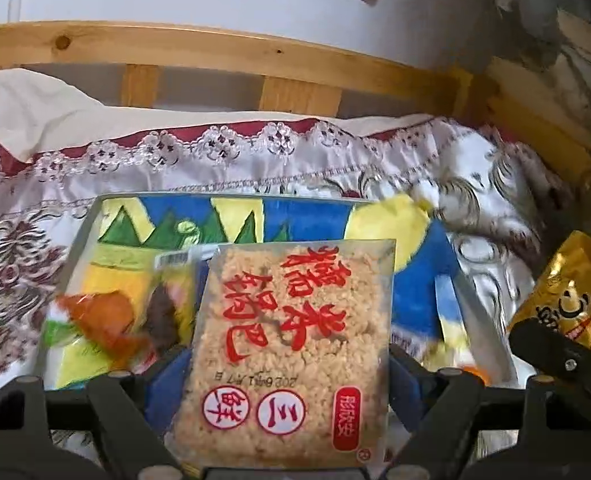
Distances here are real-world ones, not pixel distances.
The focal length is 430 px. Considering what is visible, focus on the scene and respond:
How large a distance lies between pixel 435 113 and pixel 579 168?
264 mm

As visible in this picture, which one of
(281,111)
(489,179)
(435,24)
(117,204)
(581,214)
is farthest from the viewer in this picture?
(435,24)

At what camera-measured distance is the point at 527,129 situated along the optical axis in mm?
566

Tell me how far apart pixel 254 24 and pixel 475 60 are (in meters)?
0.411

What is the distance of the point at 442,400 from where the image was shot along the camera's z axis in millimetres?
87

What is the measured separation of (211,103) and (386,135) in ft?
0.808

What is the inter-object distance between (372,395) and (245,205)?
33.8cm

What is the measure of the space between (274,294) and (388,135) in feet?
1.535

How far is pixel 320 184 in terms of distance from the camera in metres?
0.499

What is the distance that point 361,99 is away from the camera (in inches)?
23.97

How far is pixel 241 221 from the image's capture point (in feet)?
1.438

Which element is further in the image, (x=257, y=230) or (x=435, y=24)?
(x=435, y=24)

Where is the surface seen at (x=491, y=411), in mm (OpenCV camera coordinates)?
(46, 39, 85)

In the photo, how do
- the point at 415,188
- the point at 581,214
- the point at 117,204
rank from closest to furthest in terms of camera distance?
the point at 581,214 → the point at 117,204 → the point at 415,188

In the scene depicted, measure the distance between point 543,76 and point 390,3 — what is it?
0.266 metres

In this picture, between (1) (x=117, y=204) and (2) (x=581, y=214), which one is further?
(1) (x=117, y=204)

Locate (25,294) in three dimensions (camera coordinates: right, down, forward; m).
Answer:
(-0.233, 0.046, 0.311)

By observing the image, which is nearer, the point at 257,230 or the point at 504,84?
the point at 257,230

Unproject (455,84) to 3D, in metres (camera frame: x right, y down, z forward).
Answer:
(0.268, -0.261, 0.642)

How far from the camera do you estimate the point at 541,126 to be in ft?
1.782

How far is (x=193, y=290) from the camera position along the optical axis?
0.331 meters

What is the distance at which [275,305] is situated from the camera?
0.156m

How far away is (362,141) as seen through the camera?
0.568 m
